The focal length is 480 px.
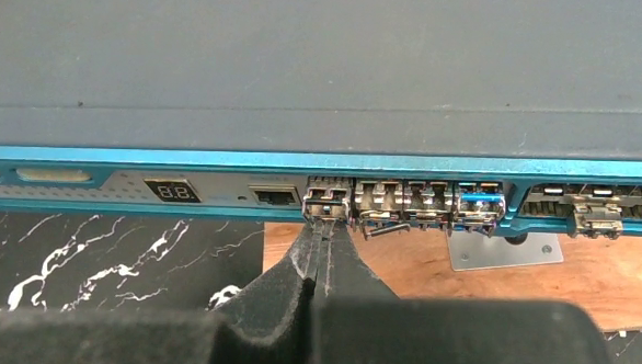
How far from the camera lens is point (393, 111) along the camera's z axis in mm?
140

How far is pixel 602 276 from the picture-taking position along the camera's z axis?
1.319ft

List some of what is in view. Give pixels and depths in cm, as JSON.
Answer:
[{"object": "plug", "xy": [324, 200], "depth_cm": 14.3}, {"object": "switch", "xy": [376, 40], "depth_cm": 15.6}]

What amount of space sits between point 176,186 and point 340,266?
0.081m

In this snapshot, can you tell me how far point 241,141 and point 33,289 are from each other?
427 millimetres

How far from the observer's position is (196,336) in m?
0.035

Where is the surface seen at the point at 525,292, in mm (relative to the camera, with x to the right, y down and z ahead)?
(178, 96, 403)

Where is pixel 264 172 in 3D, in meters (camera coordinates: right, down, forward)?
(-0.016, -0.003, 0.140)

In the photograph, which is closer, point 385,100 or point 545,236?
point 385,100

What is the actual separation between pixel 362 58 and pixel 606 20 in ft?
0.263

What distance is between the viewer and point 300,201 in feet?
0.523

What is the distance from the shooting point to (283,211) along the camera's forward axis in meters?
0.168

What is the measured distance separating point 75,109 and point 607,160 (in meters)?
0.161

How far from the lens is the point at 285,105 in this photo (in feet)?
0.480

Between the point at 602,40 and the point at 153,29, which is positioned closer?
the point at 602,40

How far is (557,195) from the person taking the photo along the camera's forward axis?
0.454ft

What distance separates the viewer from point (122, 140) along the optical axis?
14.7 centimetres

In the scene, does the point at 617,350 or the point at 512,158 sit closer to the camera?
the point at 512,158
